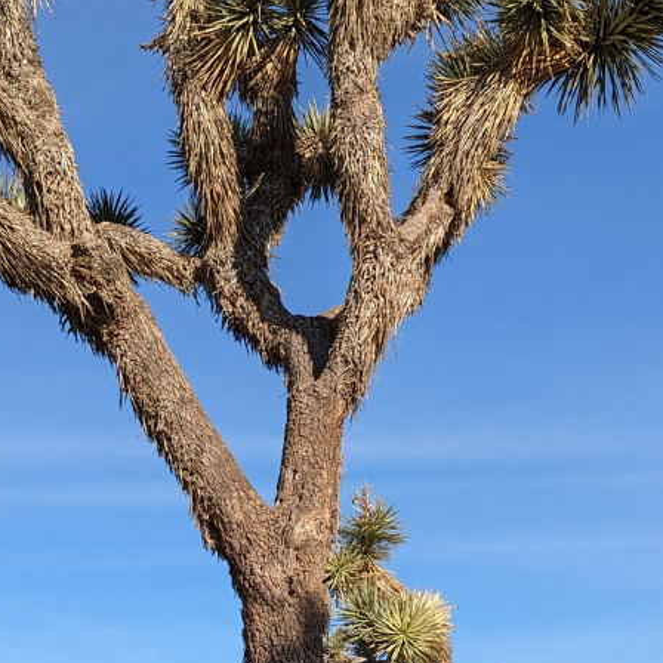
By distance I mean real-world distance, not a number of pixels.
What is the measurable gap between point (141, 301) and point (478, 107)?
99.4 inches

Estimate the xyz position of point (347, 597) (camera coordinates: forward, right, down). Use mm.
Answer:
(10766, 145, 2375)

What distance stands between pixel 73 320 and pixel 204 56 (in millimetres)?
2130

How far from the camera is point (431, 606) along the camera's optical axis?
10.4m

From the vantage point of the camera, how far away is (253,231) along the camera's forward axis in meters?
8.09

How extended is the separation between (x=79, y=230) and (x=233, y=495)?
178 cm

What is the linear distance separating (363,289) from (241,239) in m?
1.14

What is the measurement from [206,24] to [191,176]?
1096mm

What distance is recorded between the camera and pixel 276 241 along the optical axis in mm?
8289

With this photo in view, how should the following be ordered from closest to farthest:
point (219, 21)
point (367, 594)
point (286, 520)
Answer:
point (286, 520) < point (219, 21) < point (367, 594)

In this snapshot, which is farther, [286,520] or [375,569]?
[375,569]

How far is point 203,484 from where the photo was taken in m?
6.83

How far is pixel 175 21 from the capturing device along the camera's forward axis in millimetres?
8261

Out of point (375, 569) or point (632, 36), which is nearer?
point (632, 36)

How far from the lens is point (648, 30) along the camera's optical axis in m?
7.80

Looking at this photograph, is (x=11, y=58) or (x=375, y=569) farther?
(x=375, y=569)

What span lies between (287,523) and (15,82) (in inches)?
121

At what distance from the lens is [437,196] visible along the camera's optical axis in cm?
779

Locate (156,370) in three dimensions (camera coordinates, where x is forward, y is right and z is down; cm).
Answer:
(701, -100, 23)

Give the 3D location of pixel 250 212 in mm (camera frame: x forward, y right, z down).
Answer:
(8162, -532, -795)

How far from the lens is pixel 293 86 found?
28.1ft

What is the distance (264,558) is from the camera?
6.75 metres

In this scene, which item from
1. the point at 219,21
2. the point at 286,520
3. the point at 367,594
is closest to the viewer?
the point at 286,520
